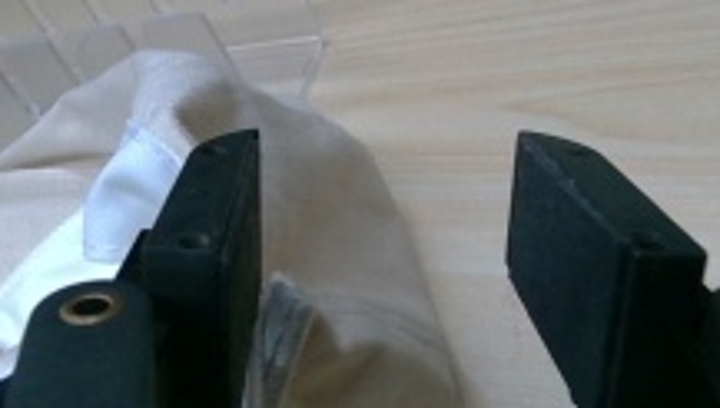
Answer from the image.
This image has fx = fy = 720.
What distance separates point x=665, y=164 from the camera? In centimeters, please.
22.2 centimeters
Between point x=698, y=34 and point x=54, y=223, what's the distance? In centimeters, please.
24.2 centimeters
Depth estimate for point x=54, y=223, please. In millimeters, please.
270 millimeters
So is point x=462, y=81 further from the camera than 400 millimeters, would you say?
no
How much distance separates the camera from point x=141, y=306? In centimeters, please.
6.9 centimeters
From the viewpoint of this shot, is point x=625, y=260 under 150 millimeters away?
yes
